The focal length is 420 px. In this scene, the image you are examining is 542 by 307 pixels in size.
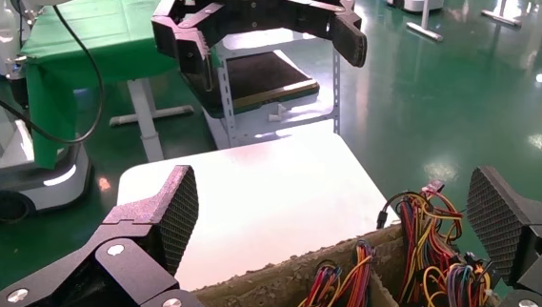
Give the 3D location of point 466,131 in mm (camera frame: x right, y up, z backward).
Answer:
(1041, 120, -2135)

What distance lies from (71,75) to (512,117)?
2147 millimetres

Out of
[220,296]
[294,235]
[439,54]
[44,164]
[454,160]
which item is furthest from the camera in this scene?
[439,54]

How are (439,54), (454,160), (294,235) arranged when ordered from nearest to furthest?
(294,235) → (454,160) → (439,54)

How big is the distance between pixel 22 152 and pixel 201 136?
83.2 cm

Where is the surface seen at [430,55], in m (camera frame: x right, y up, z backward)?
(1.185, 0.728, -3.003)

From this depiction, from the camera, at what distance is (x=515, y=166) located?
73.15 inches

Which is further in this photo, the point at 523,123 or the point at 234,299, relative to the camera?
the point at 523,123

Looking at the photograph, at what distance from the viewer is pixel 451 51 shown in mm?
3045

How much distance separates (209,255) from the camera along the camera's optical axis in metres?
0.810

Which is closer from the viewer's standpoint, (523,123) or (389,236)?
(389,236)

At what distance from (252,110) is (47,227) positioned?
1.003 meters

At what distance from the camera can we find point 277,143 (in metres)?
1.115

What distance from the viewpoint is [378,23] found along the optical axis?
3682mm

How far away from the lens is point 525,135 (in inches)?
80.92

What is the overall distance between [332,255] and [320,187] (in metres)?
0.508

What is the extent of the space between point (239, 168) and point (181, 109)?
158.6 cm

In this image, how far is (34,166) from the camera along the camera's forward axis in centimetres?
177.9

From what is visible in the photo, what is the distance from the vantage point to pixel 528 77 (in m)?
2.596

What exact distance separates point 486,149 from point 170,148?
1.617 metres

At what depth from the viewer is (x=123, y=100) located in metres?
2.736

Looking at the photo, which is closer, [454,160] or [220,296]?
[220,296]

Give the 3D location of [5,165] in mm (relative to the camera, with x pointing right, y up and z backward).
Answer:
(-1061, -48, -1745)
